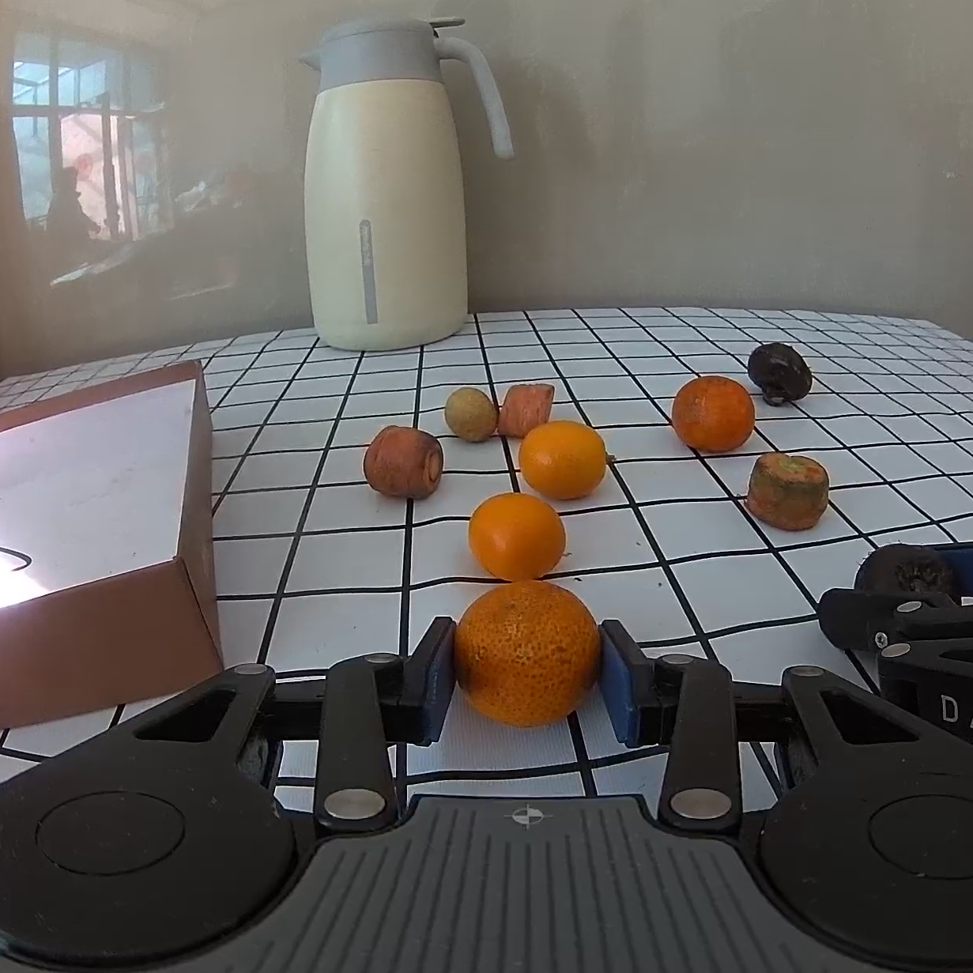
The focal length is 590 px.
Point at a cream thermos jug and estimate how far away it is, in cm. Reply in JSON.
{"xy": [386, 228], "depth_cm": 39.5}
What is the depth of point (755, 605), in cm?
19.1
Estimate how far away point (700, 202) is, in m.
0.541
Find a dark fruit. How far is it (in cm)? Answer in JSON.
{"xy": [776, 367], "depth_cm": 33.1}
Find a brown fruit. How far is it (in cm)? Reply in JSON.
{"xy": [403, 461], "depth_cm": 24.0}
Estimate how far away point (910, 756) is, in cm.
6.1
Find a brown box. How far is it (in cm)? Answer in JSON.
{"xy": [114, 521], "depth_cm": 23.1}
